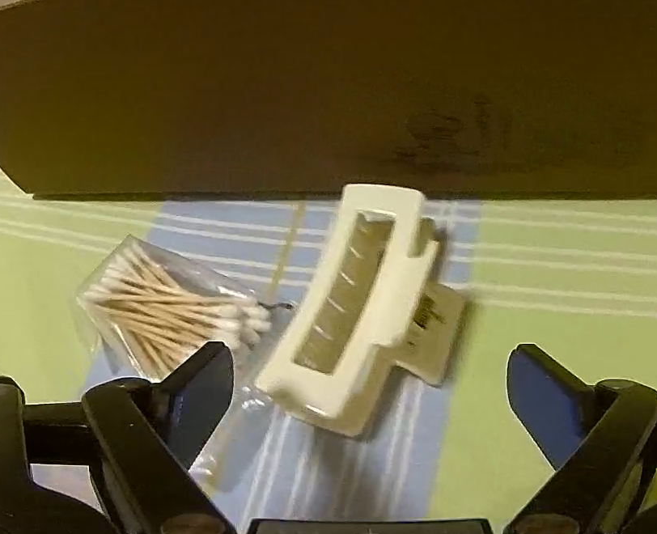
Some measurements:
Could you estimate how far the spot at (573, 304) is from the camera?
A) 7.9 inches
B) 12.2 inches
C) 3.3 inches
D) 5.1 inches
A
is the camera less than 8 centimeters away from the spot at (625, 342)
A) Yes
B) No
B
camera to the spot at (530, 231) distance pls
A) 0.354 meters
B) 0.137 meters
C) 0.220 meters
C
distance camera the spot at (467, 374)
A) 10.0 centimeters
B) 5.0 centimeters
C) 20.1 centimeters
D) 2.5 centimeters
C
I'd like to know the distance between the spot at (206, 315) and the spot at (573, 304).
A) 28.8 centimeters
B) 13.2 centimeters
B
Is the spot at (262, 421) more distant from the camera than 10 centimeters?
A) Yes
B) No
A
